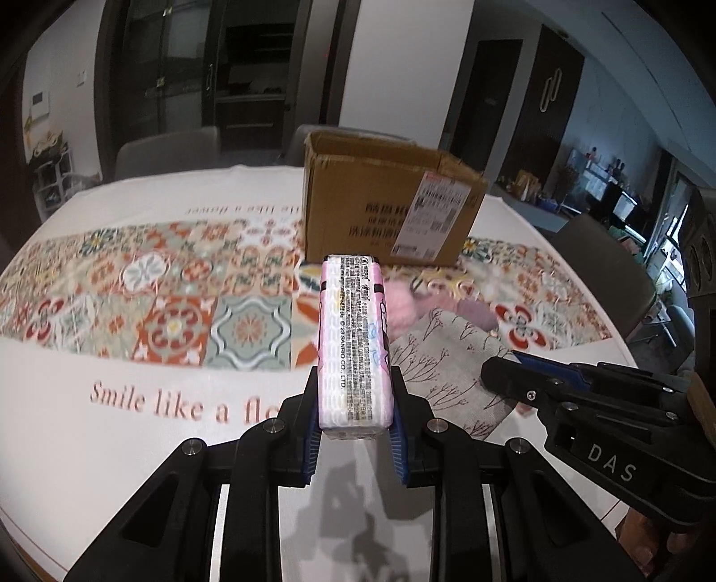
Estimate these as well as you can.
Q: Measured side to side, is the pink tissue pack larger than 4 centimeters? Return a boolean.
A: False
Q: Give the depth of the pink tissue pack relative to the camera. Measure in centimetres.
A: 10 centimeters
